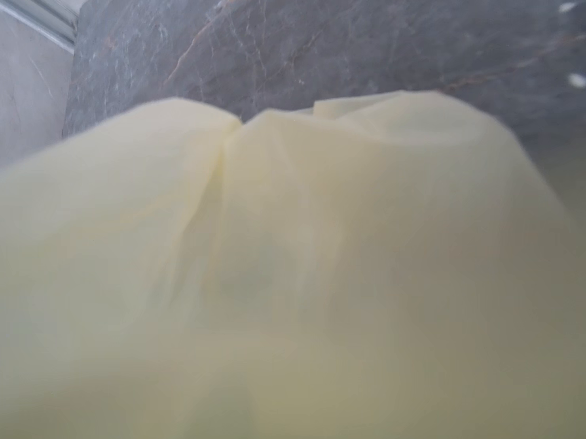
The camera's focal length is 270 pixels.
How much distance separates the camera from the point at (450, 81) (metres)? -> 0.115 m from the camera.
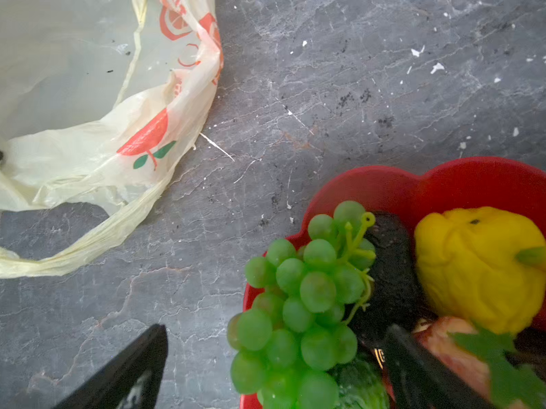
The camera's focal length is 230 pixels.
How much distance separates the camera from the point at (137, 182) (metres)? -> 0.220 m from the camera.
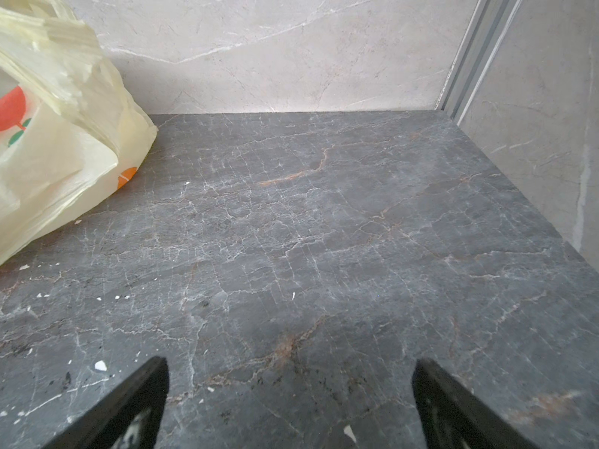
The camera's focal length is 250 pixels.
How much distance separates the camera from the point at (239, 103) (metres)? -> 0.417 m from the camera.
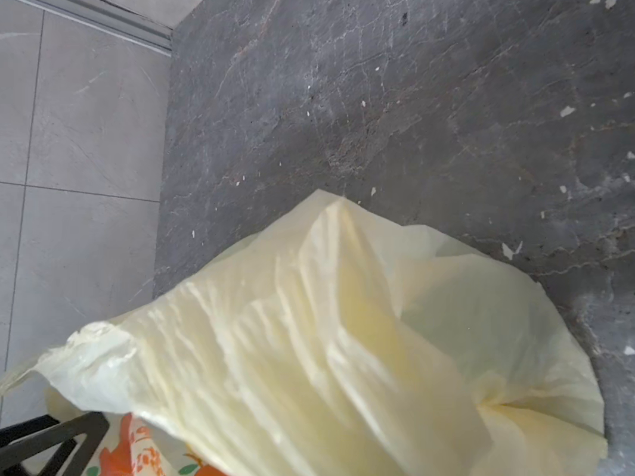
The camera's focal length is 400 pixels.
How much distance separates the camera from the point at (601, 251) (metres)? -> 0.191 m from the camera.
